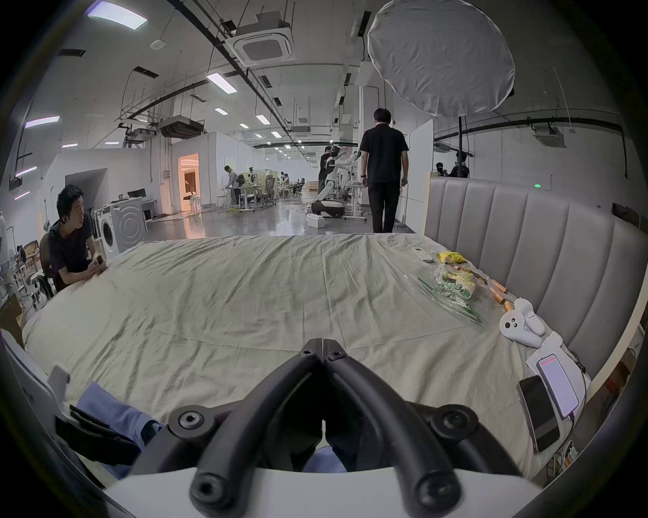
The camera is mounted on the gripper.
Q: How far would I have to move to get from pixel [264, 182] to pixel [273, 204] in a straight line? (in m)
A: 0.84 m
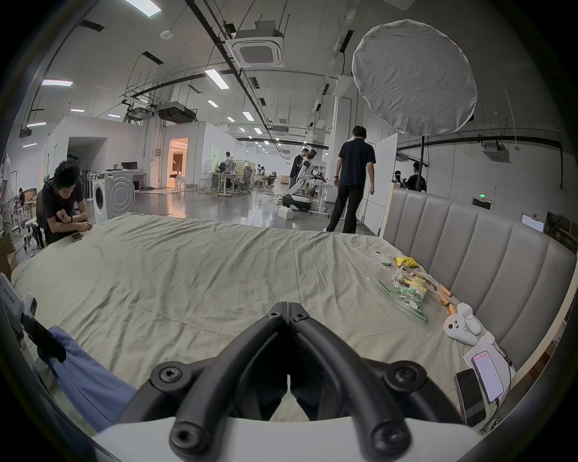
Q: How far would I have to move to get from pixel [387, 204] to pixel [160, 170] in a straight line? (in m)
A: 8.32 m
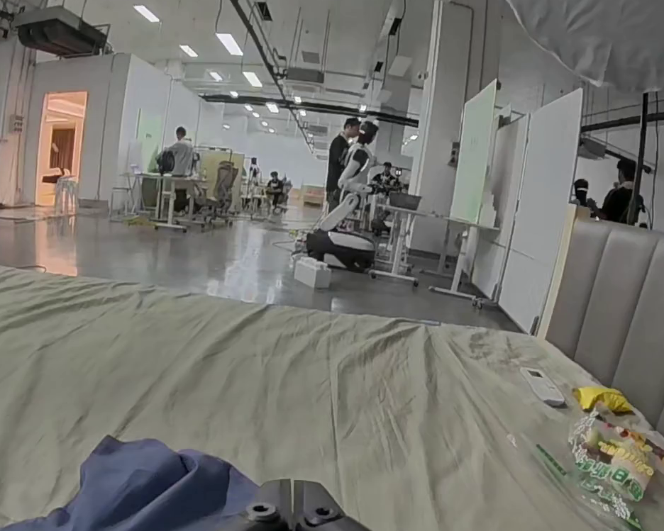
Q: How far would I have to move to get from pixel [489, 325] to pixel [6, 203] in a straight line? (in m)
A: 7.75 m
